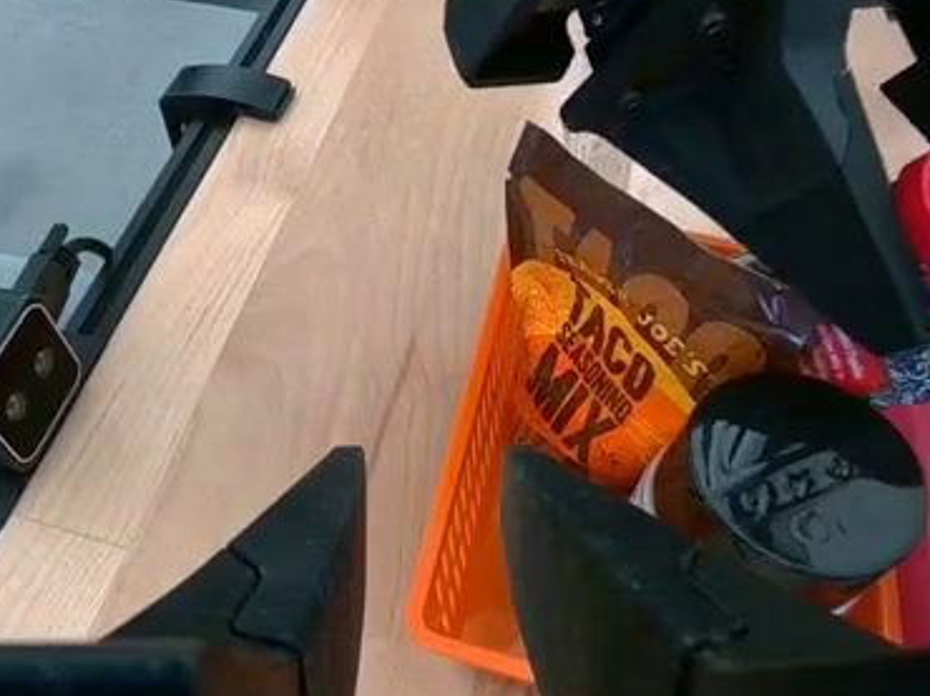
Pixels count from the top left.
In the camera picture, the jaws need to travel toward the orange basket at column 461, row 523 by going down.
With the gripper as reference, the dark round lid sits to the right.
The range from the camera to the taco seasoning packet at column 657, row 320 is 17 cm.
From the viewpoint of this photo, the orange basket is 23 cm away.
